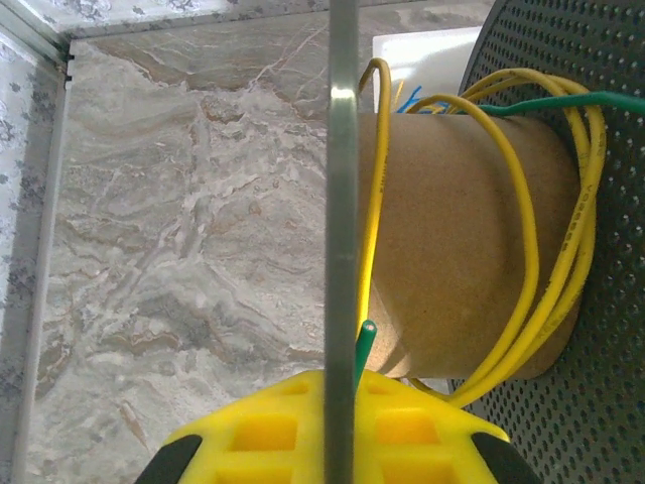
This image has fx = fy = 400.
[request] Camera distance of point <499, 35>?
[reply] 14.8 cm.
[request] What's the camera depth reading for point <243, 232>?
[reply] 41.5 cm.
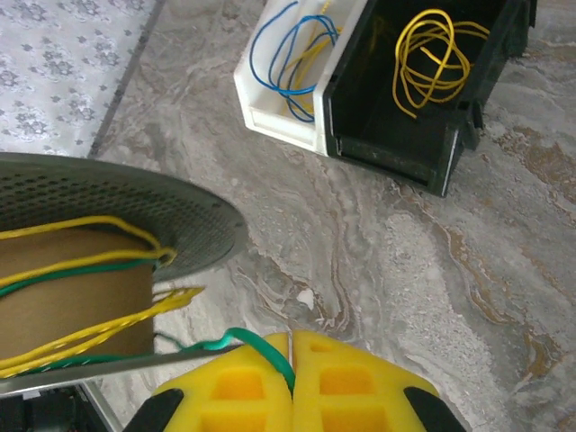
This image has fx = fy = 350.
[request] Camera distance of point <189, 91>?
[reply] 54.7 cm.
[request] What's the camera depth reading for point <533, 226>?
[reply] 27.3 cm.
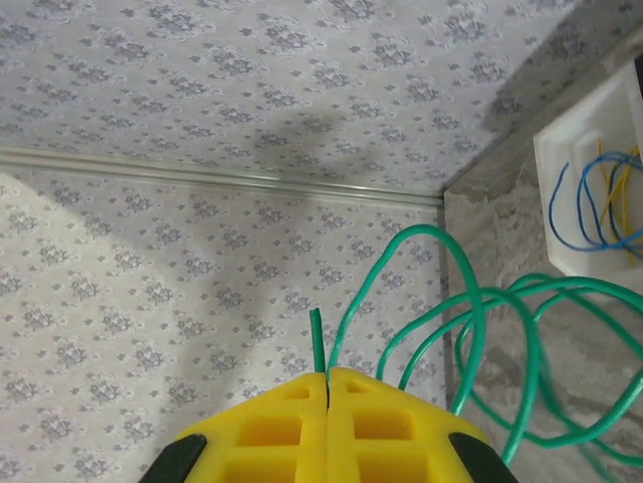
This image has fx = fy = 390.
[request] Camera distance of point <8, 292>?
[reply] 69.4 cm.
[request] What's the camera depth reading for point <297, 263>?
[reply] 79.1 cm.
